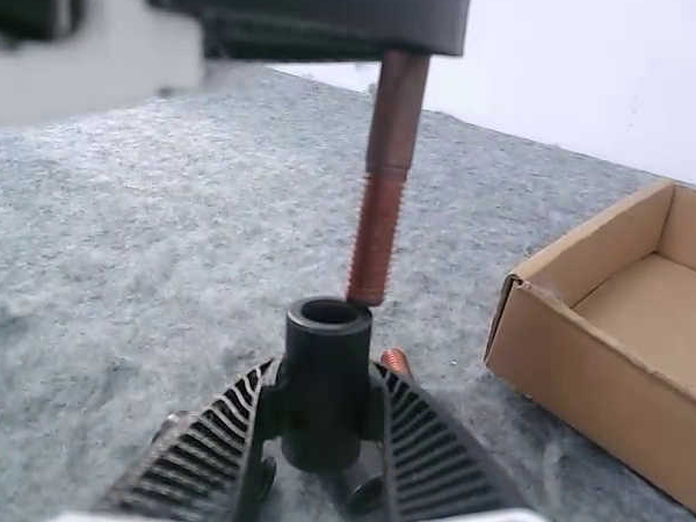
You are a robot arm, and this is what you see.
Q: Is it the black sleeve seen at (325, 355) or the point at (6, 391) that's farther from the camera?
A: the point at (6, 391)
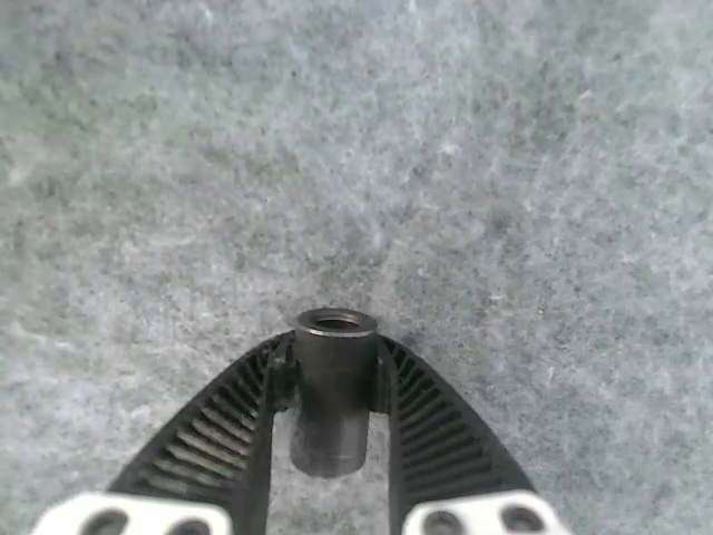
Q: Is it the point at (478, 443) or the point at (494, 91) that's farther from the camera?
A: the point at (494, 91)
